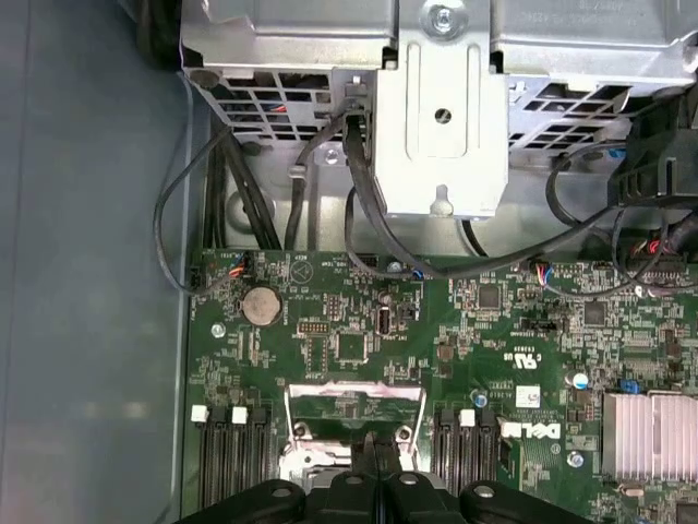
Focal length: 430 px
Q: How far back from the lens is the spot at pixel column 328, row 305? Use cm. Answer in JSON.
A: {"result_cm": 23.5}
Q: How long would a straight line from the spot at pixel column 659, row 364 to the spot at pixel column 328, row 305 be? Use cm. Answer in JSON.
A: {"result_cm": 18.3}
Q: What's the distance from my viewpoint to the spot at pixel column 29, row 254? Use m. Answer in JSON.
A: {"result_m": 0.119}
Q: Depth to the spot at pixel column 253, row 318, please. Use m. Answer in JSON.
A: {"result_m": 0.228}
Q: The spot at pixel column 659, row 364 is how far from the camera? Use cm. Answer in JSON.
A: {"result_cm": 23.3}
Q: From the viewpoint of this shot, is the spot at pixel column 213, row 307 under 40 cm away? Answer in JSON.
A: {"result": true}
